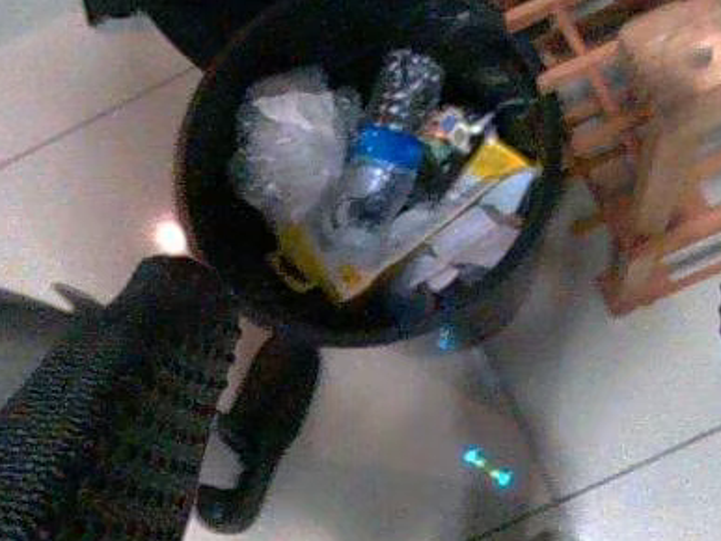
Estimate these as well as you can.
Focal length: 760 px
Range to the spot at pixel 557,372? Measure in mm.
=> 663 millimeters
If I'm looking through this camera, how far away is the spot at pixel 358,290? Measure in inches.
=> 23.1 inches
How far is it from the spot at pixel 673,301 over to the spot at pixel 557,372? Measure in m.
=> 0.119 meters
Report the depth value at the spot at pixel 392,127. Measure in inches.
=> 23.0 inches
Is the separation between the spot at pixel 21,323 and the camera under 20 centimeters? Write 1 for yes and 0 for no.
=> 0
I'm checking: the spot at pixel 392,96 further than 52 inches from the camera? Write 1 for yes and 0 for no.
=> 0
